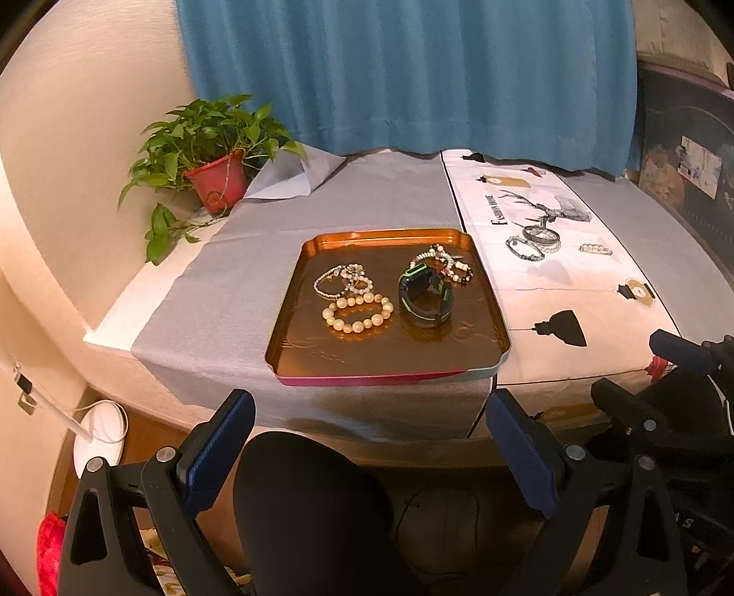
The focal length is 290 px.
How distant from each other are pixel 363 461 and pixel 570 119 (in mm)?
1010

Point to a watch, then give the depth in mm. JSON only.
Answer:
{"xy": [424, 301], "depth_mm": 340}

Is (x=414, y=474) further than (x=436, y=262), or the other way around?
(x=414, y=474)

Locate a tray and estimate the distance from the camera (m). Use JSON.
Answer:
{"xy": [486, 313], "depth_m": 0.317}

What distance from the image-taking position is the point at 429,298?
0.34 metres

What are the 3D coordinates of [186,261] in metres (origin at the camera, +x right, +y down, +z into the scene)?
(-0.371, -0.078, 0.518)

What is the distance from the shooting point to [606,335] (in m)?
0.26

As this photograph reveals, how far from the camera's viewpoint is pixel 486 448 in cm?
51.5

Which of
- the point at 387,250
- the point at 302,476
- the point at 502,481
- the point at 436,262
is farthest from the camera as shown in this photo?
the point at 502,481

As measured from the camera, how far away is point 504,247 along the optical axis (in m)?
0.41

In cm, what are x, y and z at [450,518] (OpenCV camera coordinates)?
(19.7, 52.0, 52.7)

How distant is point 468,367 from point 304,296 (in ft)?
0.73

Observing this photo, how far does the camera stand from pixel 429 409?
0.956 ft

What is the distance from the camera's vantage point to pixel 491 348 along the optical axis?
0.923ft

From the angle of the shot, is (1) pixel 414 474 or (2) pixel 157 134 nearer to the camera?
(2) pixel 157 134

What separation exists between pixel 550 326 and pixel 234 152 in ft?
2.24

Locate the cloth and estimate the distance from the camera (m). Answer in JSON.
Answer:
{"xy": [561, 279], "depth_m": 0.342}

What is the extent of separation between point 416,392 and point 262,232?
0.43 meters

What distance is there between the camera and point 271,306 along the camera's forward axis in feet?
1.23

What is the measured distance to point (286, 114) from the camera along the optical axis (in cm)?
65.4
